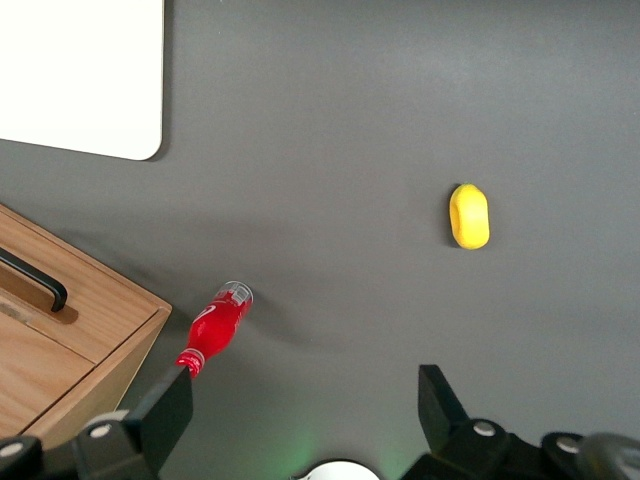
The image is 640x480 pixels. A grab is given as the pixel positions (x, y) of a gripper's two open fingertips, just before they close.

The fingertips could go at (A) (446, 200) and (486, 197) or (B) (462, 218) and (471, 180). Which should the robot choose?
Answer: A

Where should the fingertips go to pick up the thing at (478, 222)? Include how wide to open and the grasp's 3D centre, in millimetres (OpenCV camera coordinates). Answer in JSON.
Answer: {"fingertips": [[434, 219], [498, 205]], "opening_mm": 82, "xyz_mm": [184, -36, 499]}

